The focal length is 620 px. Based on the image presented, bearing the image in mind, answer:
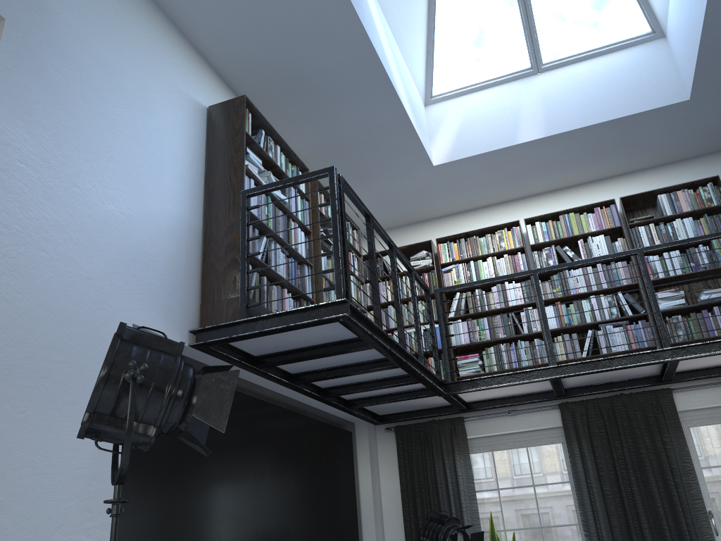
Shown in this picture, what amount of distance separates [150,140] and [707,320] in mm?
4621

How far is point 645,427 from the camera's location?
5.26m

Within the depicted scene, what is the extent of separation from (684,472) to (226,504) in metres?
3.66

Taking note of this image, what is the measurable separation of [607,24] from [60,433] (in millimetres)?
5336

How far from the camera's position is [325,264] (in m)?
4.99

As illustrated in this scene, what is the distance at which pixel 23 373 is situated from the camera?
240cm

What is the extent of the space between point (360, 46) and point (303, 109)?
80 cm

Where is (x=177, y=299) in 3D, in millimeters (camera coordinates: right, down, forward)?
(-1014, 297, 3463)

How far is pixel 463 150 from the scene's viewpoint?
5.82 m

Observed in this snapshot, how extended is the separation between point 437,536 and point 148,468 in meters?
2.62

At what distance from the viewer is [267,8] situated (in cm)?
404

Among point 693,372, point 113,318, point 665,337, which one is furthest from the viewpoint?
point 693,372

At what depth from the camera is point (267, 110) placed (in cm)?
496

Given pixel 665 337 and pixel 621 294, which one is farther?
pixel 621 294

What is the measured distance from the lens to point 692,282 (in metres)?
5.62

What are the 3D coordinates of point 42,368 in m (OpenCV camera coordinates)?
(-1.27, 0.49, 2.49)

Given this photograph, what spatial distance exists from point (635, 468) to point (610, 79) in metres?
3.36

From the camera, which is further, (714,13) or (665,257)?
(665,257)

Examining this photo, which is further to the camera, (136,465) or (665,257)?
(665,257)

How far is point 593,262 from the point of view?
5117 millimetres

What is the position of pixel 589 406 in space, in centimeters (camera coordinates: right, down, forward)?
(201, 141, 546)

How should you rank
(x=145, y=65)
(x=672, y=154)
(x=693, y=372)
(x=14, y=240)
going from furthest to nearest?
(x=672, y=154) > (x=693, y=372) > (x=145, y=65) > (x=14, y=240)

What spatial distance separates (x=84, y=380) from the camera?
106 inches
